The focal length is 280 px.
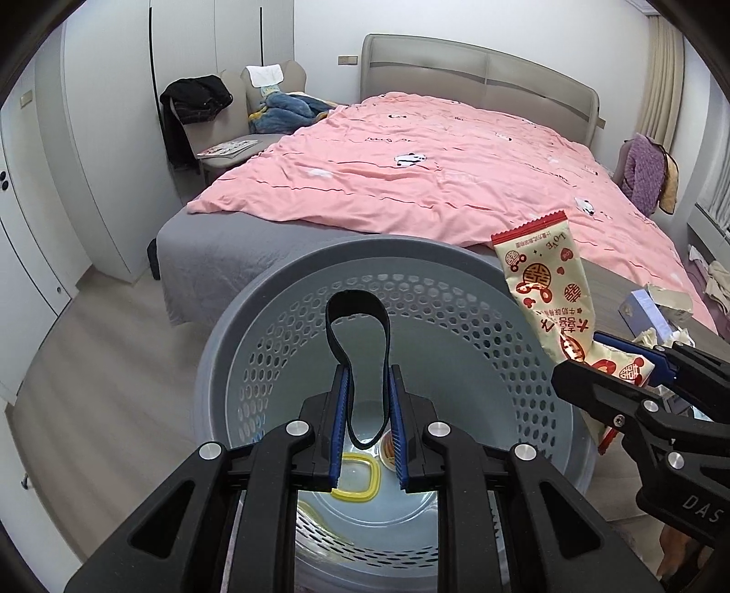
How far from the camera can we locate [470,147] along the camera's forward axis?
0.826 meters

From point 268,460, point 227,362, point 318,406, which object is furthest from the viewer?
point 227,362

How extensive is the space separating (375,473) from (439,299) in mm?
238

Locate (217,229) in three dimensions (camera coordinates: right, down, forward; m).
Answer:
(-0.331, -0.182, 0.542)

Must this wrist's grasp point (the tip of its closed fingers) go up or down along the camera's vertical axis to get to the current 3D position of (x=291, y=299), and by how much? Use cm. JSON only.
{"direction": "up", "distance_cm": 4.5}

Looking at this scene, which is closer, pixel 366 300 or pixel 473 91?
pixel 366 300

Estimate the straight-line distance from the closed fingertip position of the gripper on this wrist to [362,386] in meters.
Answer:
0.222

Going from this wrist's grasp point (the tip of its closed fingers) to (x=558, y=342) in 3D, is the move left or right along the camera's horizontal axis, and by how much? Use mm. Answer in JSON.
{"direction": "right", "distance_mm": 90}

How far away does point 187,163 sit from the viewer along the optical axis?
3.664 feet

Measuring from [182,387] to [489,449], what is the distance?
3.261ft

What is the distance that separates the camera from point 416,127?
97.5 cm

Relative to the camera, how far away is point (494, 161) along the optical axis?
2.431 ft

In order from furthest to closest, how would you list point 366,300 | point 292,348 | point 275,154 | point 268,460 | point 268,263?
point 275,154 → point 268,263 → point 292,348 → point 366,300 → point 268,460

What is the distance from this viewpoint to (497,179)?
64.5cm

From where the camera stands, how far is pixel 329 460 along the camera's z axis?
0.069 m

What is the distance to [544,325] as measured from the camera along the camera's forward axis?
0.118 metres

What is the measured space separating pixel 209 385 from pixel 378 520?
29.5 centimetres

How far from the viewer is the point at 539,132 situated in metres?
1.328

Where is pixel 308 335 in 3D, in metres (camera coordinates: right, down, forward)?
(-0.054, 0.023, 0.258)

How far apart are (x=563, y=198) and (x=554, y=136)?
1289mm

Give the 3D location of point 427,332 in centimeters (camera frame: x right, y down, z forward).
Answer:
(6.5, 2.2, 29.3)

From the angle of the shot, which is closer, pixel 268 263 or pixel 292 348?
pixel 292 348

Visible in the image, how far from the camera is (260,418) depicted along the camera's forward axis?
197 mm

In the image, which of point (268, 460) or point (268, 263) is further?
point (268, 263)

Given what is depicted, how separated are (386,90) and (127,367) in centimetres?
236.3

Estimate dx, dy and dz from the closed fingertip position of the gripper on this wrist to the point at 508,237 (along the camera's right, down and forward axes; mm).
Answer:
(79, -76, 8)

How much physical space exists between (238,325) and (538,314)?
17.4cm
